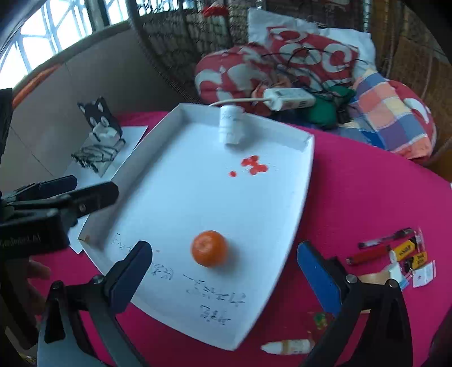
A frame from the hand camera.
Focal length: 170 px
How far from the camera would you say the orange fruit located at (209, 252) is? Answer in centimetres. Approximately 17.7 centimetres.
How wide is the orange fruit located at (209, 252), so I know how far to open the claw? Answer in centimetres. Approximately 4.2 centimetres.
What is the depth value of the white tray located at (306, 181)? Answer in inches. Approximately 7.7 inches.
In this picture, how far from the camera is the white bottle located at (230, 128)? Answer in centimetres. Approximately 25.6 centimetres.
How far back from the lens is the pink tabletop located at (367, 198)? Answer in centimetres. Approximately 21.3 centimetres.
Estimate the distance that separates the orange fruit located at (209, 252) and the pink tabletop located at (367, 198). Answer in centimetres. Approximately 25.8 centimetres.
